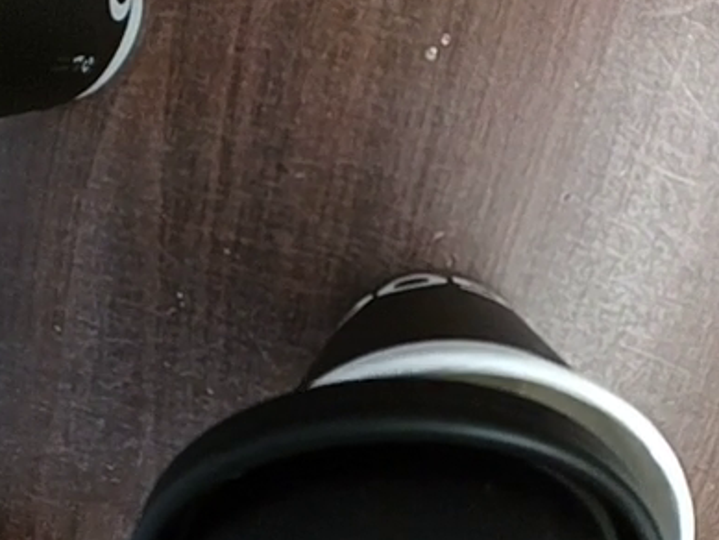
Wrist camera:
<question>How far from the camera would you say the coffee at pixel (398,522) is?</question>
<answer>66 millimetres</answer>
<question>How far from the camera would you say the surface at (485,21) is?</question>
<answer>177 millimetres</answer>
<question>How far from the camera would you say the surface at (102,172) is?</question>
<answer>197 millimetres</answer>
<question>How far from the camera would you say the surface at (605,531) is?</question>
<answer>75 millimetres</answer>
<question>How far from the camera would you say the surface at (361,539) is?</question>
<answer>65 millimetres</answer>
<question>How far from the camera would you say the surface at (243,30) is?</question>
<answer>184 millimetres</answer>
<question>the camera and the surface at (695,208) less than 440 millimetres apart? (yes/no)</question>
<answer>yes</answer>
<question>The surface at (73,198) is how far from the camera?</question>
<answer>200 millimetres</answer>
